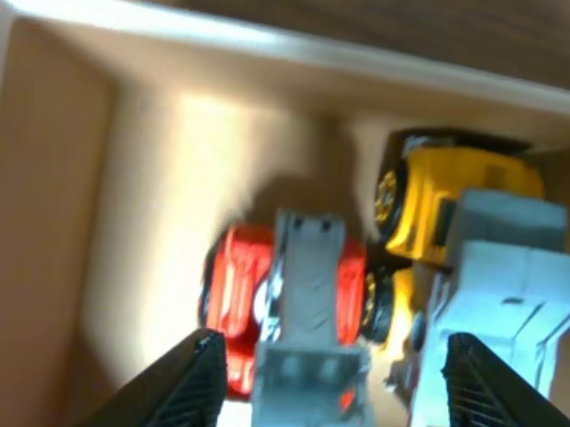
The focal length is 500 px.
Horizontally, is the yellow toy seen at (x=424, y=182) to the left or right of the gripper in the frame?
right
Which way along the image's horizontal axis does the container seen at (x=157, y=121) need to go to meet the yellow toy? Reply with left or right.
right
